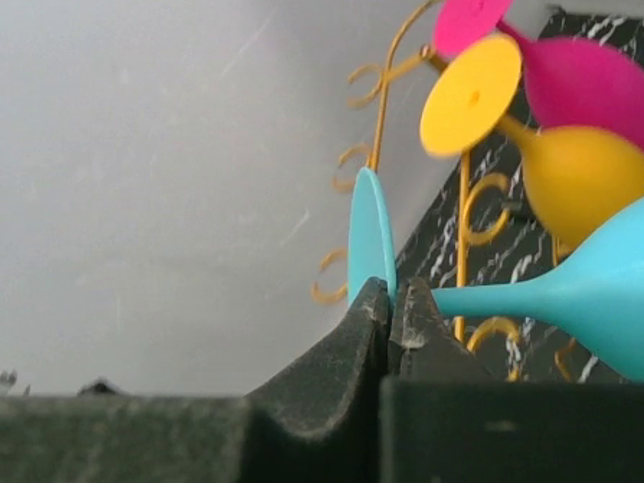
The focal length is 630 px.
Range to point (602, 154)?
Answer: 35.8 centimetres.
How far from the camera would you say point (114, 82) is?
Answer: 69.4 centimetres.
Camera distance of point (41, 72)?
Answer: 66.8 centimetres.
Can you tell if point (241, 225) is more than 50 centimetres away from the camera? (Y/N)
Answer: Y.
